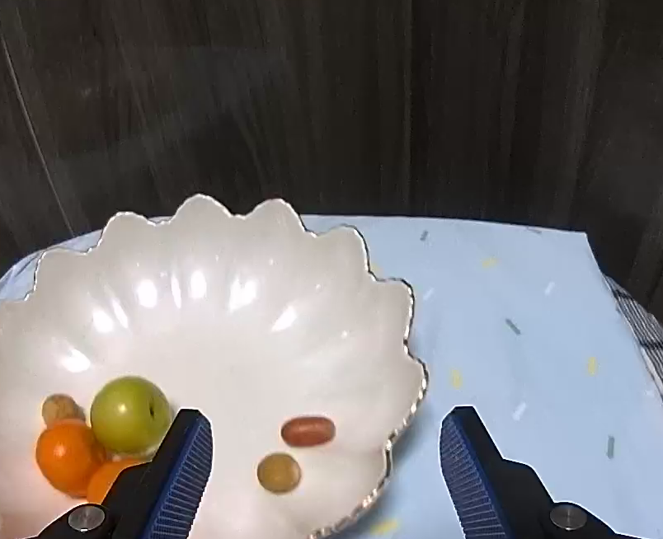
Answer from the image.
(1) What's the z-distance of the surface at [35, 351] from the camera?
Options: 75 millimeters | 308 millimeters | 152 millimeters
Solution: 308 millimeters
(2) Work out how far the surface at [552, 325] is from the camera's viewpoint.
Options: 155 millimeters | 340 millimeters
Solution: 340 millimeters
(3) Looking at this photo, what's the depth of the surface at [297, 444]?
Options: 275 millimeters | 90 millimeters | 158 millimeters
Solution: 275 millimeters
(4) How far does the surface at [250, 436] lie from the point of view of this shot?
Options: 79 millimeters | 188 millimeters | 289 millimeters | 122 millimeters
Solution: 289 millimeters
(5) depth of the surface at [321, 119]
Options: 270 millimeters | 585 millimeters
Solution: 585 millimeters
